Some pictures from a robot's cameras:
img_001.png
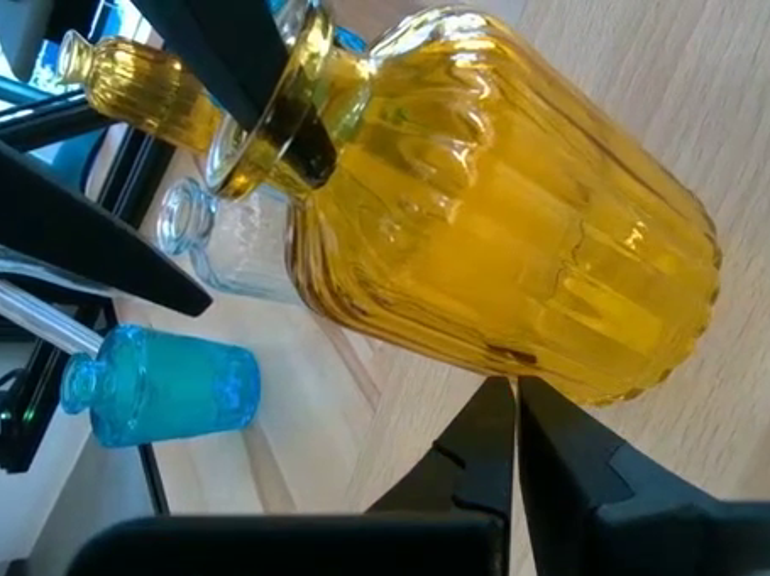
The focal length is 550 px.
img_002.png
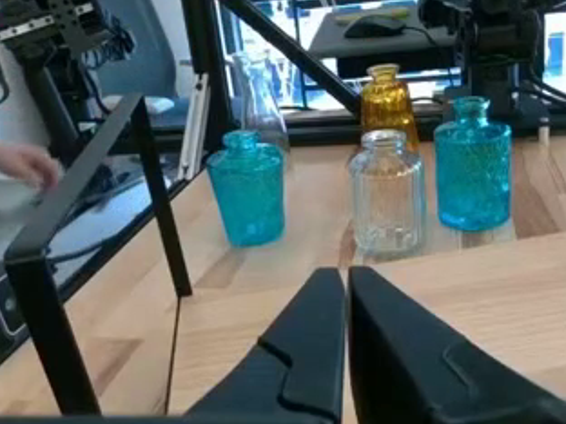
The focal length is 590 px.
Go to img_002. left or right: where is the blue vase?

right

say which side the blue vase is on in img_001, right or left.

left

